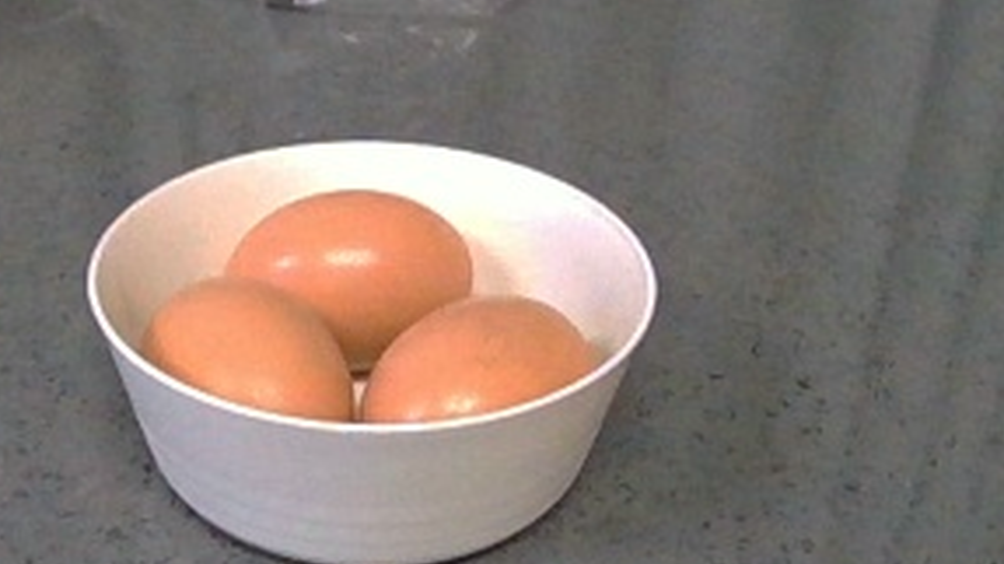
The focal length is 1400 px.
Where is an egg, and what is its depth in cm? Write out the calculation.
Pixel: (484, 355)
Endpoints: (368, 383), (578, 330)
Span in pixels = sqrt((578 - 368)**2 + (383 - 330)**2) = 217 px
True span ~ 4.5 cm
Depth = focal length * true span / span in pixels = 1400 * 4.5 / 217 = 29.0 cm
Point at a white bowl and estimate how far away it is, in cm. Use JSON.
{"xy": [344, 495], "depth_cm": 26.0}
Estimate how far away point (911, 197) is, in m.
0.434
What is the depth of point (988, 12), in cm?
59.0
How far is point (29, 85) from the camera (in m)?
0.505
